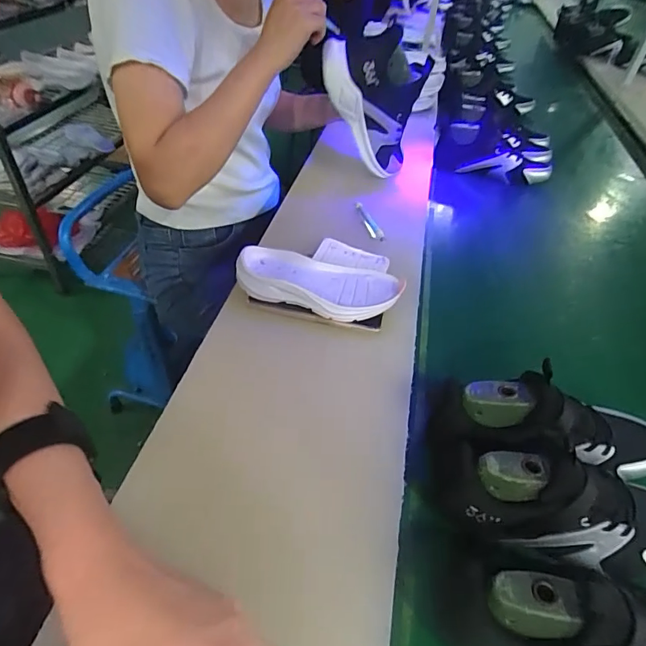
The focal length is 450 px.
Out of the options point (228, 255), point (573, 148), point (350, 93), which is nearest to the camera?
point (350, 93)

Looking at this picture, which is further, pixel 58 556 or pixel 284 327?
pixel 284 327

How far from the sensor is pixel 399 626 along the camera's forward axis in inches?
14.43

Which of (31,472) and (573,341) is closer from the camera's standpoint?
(31,472)

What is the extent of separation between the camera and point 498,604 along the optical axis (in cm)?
31.0

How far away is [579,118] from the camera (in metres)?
1.34

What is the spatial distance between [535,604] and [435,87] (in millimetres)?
1105

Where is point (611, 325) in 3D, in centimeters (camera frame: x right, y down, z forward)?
(55.6, 0.4, 85.0)

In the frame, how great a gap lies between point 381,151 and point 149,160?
1.243 feet

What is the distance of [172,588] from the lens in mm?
236

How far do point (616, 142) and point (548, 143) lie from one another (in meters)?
0.32

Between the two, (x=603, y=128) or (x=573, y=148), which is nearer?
(x=573, y=148)

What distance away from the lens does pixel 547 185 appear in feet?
3.09

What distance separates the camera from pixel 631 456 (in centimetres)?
45.1

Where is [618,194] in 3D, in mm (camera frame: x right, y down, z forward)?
(644, -280, 961)

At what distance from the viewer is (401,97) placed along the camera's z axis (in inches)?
26.56

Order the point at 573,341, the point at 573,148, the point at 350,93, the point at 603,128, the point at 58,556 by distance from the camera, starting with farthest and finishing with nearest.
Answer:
the point at 603,128
the point at 573,148
the point at 573,341
the point at 350,93
the point at 58,556

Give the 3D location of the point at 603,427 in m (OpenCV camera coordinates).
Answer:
(0.279, 0.104, 0.440)

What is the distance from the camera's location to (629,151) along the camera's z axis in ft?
3.82

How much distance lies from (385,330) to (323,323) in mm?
74

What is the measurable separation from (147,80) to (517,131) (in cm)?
85.9

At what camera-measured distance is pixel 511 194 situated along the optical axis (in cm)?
95.8

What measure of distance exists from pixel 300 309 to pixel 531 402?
0.884 feet
